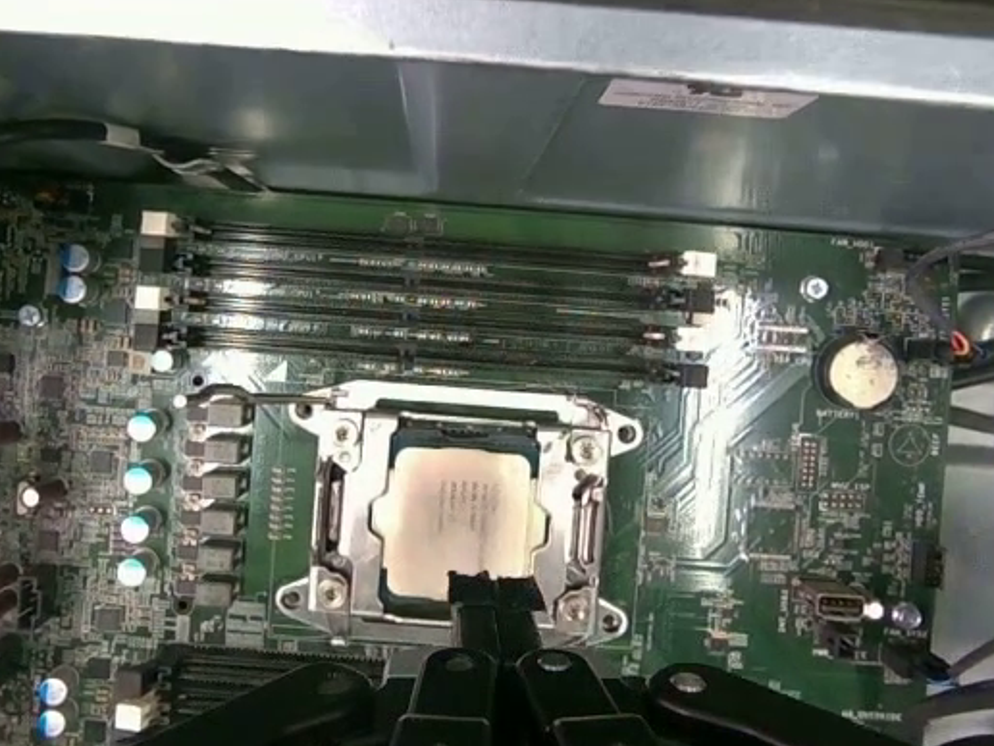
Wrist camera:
- To fix the centring error on the coin battery @ (854, 367), should the camera be rotated right or left?
= right
- To check whether a tray fits between them, you run a ruler from the cpu toward the coin battery @ (854, 367). Which way in the picture does it point, right or left?
= right
